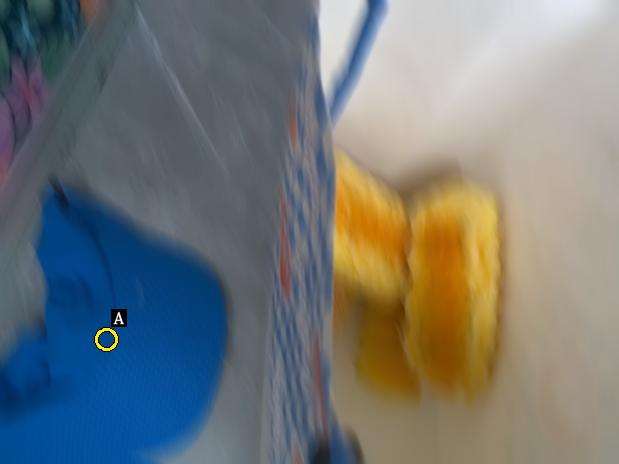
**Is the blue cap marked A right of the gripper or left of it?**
Left.

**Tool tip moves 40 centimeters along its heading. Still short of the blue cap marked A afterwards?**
no

